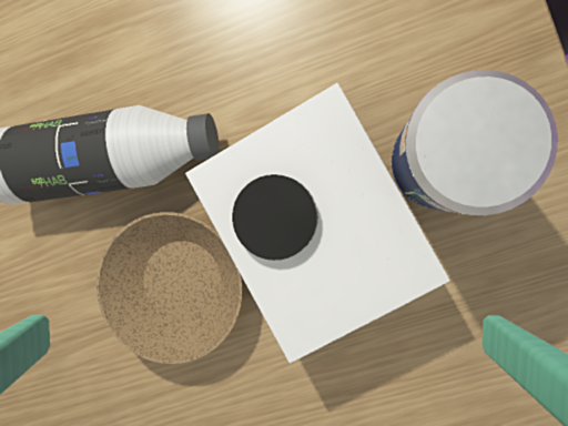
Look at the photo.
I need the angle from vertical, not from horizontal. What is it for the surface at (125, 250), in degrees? 36°
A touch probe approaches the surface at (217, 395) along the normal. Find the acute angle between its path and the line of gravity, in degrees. 0°
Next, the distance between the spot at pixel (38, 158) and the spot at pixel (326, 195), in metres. 0.19 m
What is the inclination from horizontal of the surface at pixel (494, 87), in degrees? 0°
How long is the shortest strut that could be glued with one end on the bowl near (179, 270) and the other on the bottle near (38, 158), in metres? 0.02 m
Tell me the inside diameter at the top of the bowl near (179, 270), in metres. 0.10 m
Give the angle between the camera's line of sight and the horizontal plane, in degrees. 81°
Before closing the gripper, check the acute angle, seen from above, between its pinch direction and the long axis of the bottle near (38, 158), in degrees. 8°
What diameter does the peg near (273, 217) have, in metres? 0.05 m
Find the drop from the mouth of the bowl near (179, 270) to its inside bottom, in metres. 0.03 m
